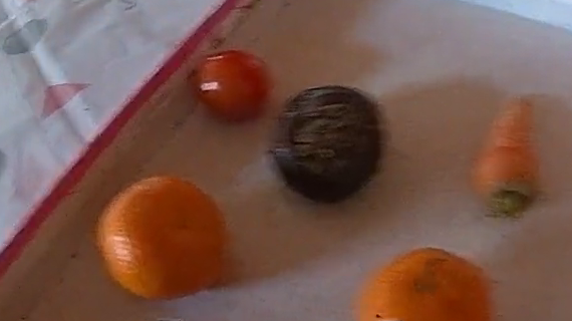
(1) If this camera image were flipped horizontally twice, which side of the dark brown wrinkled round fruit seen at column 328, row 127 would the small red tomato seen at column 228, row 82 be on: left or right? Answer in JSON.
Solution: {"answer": "left"}
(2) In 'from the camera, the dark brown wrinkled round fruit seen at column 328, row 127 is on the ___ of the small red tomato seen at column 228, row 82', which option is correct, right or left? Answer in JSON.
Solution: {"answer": "right"}
